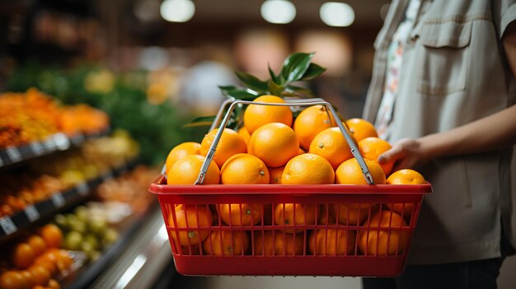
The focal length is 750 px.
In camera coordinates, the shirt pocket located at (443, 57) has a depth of 1411 mm.
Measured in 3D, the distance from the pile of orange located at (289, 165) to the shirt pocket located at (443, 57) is 442 mm.
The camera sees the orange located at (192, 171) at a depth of 1131 mm.
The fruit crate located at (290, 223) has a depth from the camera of 1126 mm.
